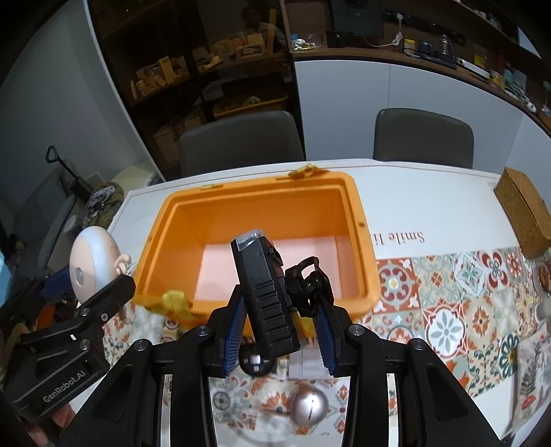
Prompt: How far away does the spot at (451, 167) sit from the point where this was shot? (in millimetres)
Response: Around 459 millimetres.

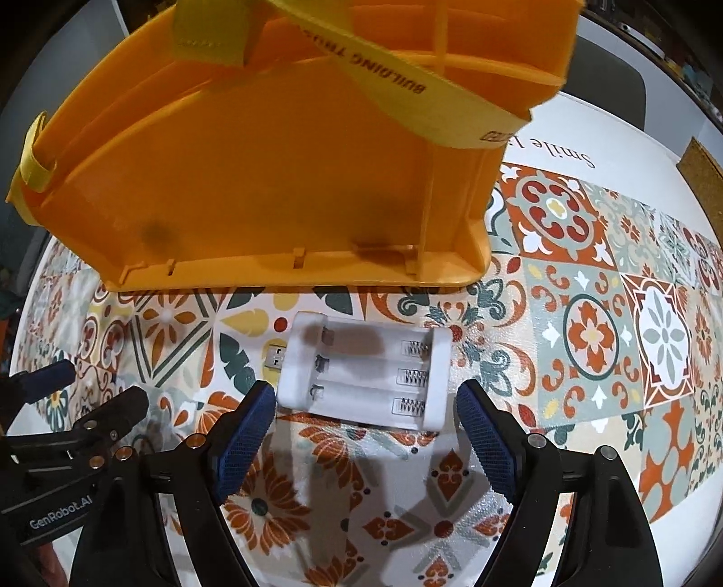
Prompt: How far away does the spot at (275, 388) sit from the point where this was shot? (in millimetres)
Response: Around 133 millimetres.

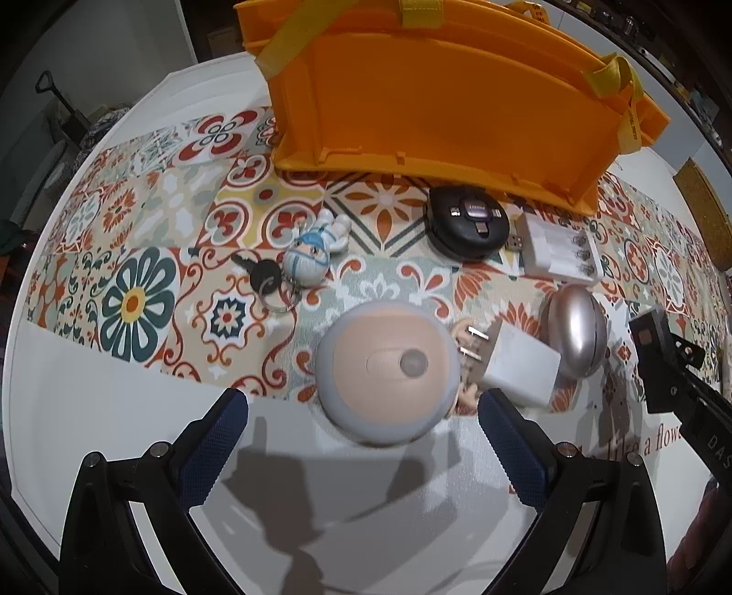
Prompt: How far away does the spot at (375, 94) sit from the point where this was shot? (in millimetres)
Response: Around 133 millimetres.

